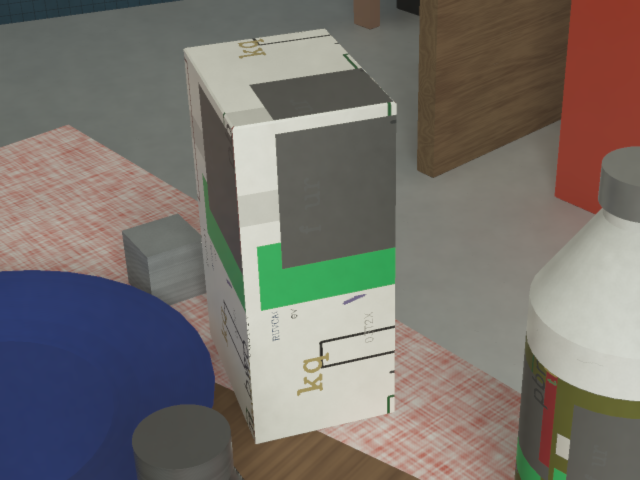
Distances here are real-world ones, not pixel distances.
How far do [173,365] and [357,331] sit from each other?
3.95 inches

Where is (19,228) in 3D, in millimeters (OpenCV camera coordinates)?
(-184, -7, 693)

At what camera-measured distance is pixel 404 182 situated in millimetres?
2615

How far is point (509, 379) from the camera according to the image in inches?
77.71

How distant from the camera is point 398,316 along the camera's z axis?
2149mm

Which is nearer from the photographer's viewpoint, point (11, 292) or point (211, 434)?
point (211, 434)

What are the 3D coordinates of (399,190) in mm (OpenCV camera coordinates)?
(181, -113, 2582)

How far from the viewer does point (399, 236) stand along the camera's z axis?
240.5 centimetres

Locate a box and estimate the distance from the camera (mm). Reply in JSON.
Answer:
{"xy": [296, 228], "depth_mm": 465}

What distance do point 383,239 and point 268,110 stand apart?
77 mm

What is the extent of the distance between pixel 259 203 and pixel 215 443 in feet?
0.446

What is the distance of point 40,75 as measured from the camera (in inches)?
127.48

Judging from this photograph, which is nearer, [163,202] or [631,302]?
[631,302]

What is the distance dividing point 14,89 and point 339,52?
9.224 ft

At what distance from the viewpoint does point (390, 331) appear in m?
0.507

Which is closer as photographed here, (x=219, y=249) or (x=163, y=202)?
(x=219, y=249)

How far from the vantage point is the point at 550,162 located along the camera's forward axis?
8.796 feet

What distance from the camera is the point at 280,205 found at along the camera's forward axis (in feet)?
1.501
